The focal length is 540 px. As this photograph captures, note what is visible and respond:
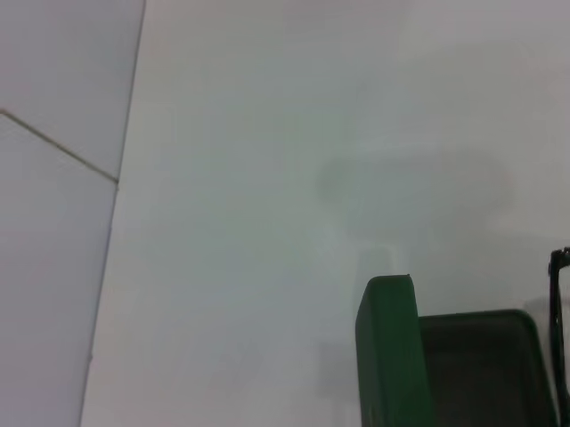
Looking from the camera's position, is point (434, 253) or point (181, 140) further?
point (181, 140)

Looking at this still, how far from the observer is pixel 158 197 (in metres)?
0.42

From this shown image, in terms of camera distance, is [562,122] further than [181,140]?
No

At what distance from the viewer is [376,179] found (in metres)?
0.34

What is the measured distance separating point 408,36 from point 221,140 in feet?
0.50

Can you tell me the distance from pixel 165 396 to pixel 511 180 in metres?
0.25

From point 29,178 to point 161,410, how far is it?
177 millimetres

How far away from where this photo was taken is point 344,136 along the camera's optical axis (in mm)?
365

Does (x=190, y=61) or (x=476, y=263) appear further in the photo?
(x=190, y=61)

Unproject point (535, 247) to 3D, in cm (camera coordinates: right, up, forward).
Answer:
(13.3, -1.7, 28.5)

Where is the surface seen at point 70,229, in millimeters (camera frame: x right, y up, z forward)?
(-150, -10, 393)

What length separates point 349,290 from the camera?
1.059 ft

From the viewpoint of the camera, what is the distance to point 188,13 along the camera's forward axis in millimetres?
491

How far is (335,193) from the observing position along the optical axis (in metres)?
0.35

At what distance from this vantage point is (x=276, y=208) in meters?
0.37

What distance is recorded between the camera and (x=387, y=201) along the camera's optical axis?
13.09 inches

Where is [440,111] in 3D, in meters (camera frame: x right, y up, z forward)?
(0.100, 0.065, 0.338)

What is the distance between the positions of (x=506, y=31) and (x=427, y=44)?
48 mm

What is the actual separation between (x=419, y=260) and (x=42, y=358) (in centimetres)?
24.8

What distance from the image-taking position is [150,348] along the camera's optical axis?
0.38 metres

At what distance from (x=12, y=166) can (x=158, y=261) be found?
4.55 inches
